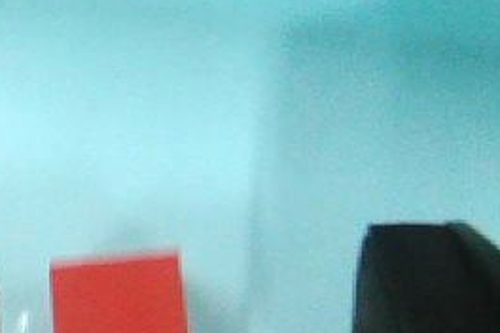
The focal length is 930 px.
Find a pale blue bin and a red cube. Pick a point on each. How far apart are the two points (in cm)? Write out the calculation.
Pale blue bin: at (78, 25), depth ~ 31.2 cm
Red cube: at (116, 305), depth ~ 24.6 cm
Difference in the image plane ~ 7.6 cm
Depth difference = 31.2 - 24.6 = 6.6 cm
Total distance = sqrt(difference in the image plane**2 + depth difference**2) = sqrt(7.6**2 + 6.6**2) = 10.1 cm
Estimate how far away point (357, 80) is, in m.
0.309
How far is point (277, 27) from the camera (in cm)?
31.5
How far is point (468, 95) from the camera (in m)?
0.309
